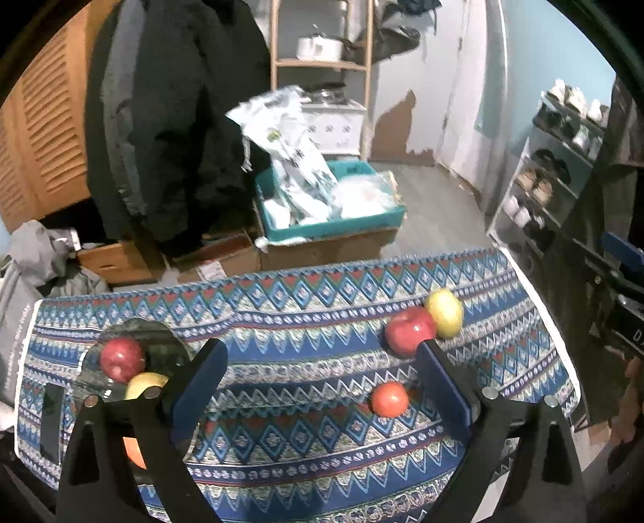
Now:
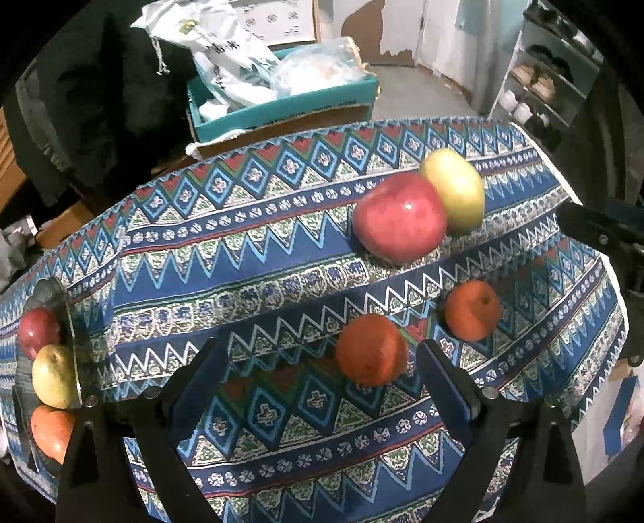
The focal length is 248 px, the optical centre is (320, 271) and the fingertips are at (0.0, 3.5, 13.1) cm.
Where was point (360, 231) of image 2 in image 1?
[390, 339]
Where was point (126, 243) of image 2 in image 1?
[238, 318]
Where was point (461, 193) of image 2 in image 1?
[446, 318]
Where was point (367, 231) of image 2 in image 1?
[394, 339]
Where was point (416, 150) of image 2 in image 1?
[426, 281]
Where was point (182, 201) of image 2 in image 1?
[276, 298]
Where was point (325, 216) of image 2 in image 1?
[367, 325]
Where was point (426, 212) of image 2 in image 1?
[425, 330]
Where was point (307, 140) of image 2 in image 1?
[360, 271]
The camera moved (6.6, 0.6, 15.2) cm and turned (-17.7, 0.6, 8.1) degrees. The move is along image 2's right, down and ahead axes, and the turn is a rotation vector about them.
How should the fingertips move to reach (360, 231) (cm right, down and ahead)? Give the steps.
Match in image 1: (390, 339)
Lens distortion: too large to triangulate
Depth: about 16.8 cm
Right of the camera = (x - centre x) * depth / focal length = (360 - 320) * 16.8 / 248 = 2.7 cm
Down from the camera = (y - centre y) * depth / focal length = (231 - 271) * 16.8 / 248 = -2.7 cm
Offset = (right, down, depth) - fingertips = (2.7, -2.7, 16.8) - (0.0, 3.5, 13.1) = (2.7, -6.2, 3.7) cm
Between the fingers? no
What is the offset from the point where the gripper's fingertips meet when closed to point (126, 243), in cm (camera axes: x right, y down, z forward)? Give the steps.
Match in image 1: (238, 318)
Lens distortion: too large to triangulate
Depth: about 17.4 cm
Right of the camera: about -17.7 cm
Down from the camera: about -2.6 cm
Offset = (right, down, depth) - fingertips = (-17.7, -2.6, 17.4) - (0.0, 3.5, 13.1) = (-17.7, -6.1, 4.3) cm
Between the fingers? no
